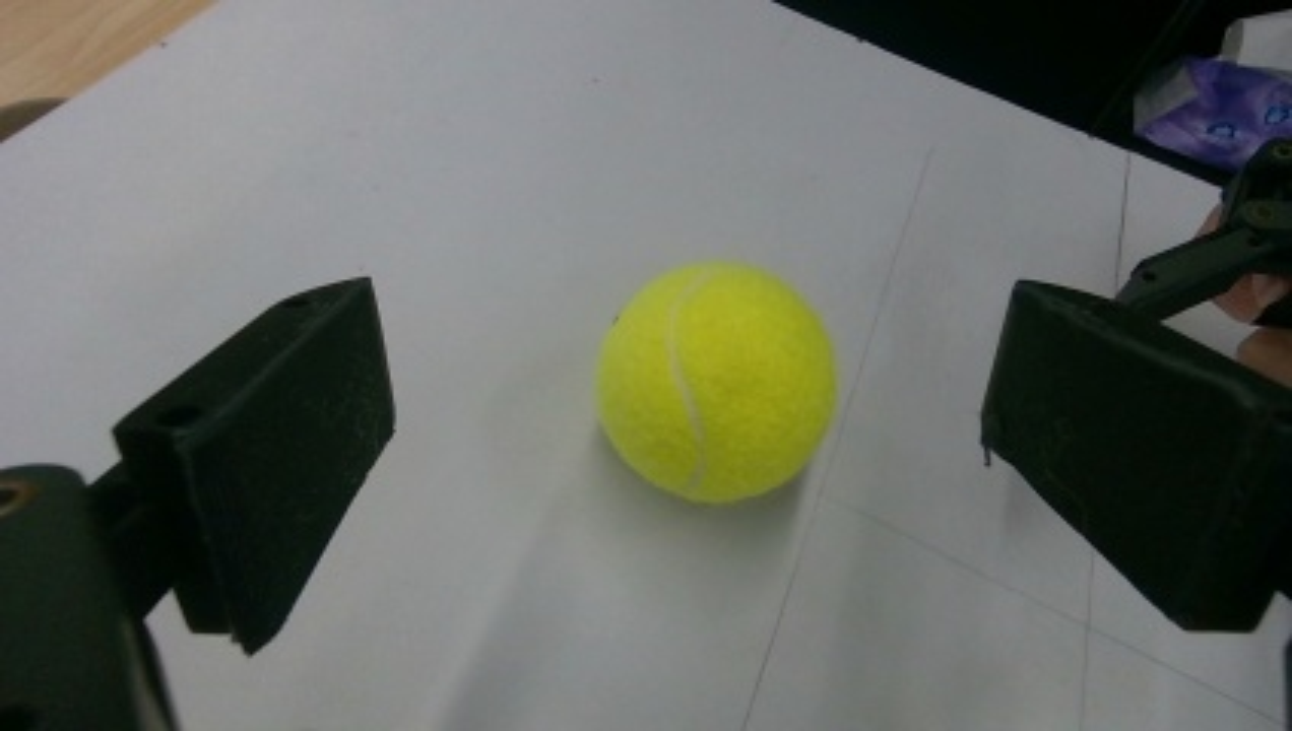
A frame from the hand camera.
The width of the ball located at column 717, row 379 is 6 cm.
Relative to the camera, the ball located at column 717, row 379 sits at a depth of 16 cm.
